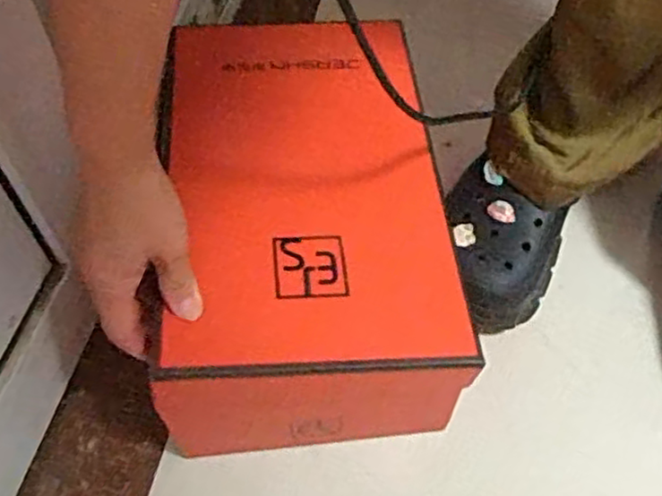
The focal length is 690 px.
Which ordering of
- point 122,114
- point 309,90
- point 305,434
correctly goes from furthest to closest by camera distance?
point 309,90 → point 305,434 → point 122,114

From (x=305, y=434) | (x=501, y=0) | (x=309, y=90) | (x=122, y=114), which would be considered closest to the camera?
(x=122, y=114)

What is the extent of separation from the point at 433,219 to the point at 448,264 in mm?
39

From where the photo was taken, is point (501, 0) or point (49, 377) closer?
point (49, 377)

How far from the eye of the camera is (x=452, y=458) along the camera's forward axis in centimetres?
54.3

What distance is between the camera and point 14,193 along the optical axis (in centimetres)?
44.5

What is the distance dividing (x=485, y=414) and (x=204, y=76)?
34.9cm

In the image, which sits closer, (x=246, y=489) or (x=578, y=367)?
(x=246, y=489)

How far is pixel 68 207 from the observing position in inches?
18.25

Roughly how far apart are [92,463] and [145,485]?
0.044 meters

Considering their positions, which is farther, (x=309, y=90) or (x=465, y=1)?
(x=465, y=1)

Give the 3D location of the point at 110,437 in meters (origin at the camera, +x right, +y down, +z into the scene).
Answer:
(-0.170, 0.146, 0.530)

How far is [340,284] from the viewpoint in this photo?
0.448 meters

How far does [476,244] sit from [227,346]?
8.88 inches

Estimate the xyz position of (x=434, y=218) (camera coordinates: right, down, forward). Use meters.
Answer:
(0.073, -0.022, 0.489)

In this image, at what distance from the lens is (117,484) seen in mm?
514

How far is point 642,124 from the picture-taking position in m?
0.518

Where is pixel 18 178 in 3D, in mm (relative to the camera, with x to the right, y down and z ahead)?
(-201, -45, 431)

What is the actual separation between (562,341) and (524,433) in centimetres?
8.3

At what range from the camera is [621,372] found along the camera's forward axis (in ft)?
1.855

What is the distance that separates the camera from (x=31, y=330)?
19.20 inches

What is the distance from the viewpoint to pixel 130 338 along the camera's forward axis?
419 mm

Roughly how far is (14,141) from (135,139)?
10.7 cm
